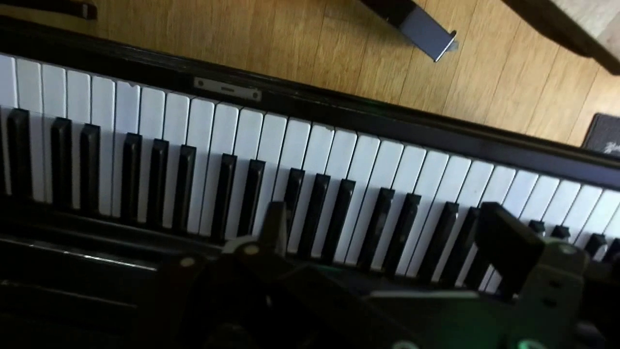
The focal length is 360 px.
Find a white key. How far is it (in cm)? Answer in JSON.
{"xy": [390, 148], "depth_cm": 35.1}
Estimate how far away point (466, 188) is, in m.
0.363
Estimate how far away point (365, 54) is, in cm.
101.3
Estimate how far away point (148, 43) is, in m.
1.009
